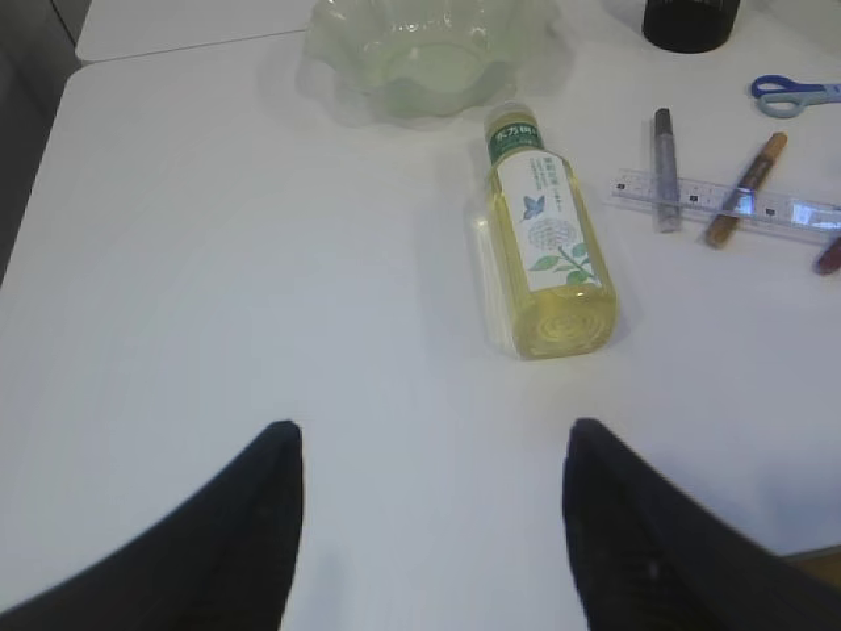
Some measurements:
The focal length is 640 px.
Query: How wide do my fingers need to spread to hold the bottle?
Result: 62 mm
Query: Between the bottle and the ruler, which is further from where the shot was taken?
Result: the ruler
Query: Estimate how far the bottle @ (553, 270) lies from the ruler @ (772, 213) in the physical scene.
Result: 189 mm
